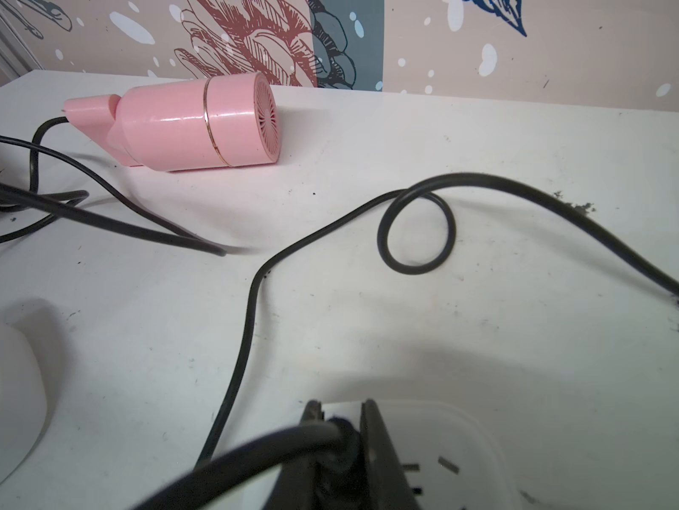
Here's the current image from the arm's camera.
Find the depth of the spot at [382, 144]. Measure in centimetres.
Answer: 26.7
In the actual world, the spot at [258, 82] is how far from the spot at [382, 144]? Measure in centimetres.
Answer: 11.6
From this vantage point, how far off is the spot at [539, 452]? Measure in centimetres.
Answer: 12.7
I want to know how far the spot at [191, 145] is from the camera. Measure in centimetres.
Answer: 23.0
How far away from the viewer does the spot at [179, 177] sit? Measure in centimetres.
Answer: 26.8
